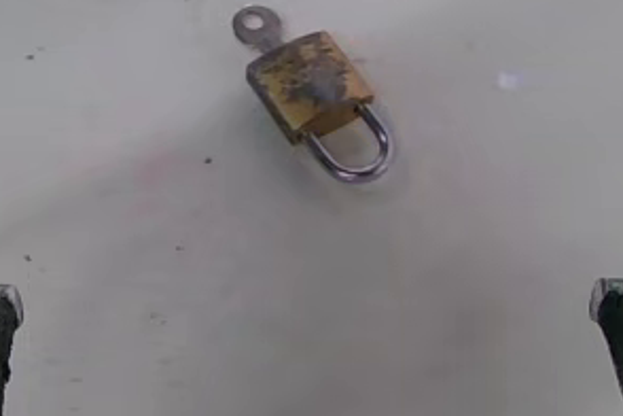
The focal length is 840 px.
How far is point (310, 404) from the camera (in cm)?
16.5
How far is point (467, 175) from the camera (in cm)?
19.0
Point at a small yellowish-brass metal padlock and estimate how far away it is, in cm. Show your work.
Pixel: (306, 83)
Opposite edges: (275, 120), (351, 62)
Size in the image = √((351 - 275)² + (120 - 62)²) = 96 px
True size ≈ 2.3 cm
Distance = focal length · true size / size in the image = 840 · 2.3 / 96 = 20.1 cm
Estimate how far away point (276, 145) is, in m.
0.20
